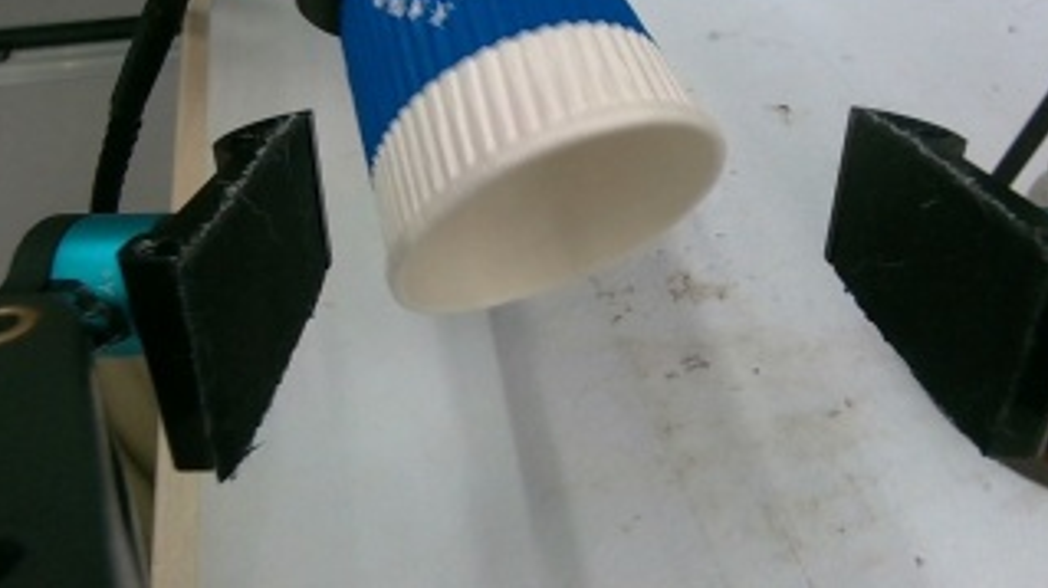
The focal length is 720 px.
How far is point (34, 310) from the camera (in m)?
0.066
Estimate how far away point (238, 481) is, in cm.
21.5
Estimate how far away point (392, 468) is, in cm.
21.9
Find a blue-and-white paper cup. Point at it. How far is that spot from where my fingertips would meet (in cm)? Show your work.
Where the fingertips would meet: at (578, 247), depth ≈ 11.2 cm
Blue-and-white paper cup: at (543, 146), depth ≈ 11.2 cm
Ahead = object depth - fingertip depth = 11.2 - 11.2 = 0.0 cm
Right of the fingertips ≈ -0.5 cm
Down from the fingertips ≈ -1.6 cm
Straight-line distance = sqrt(ahead^2 + right^2 + down^2) = sqrt(0.0^2 + (-0.5)^2 + (-1.6)^2) = 1.7 cm
